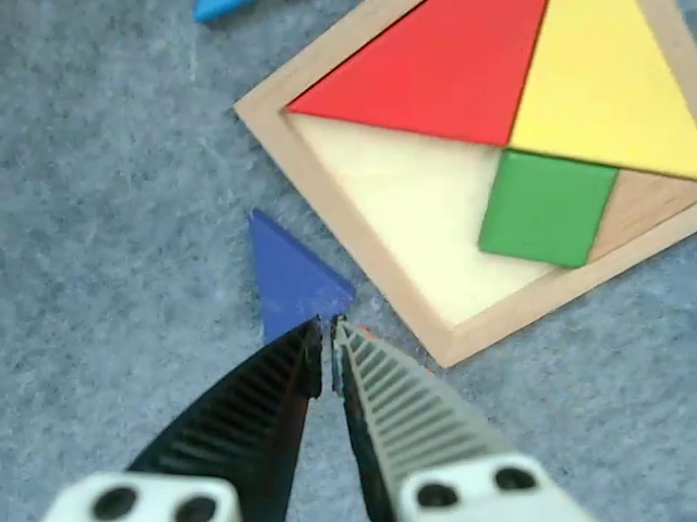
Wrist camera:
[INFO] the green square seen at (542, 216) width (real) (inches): 1.4
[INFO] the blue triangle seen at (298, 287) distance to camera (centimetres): 17.4
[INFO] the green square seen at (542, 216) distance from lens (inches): 6.3
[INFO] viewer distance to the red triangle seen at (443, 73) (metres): 0.145
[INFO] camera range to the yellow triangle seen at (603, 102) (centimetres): 14.7
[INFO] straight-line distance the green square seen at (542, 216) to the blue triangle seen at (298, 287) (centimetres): 8.5
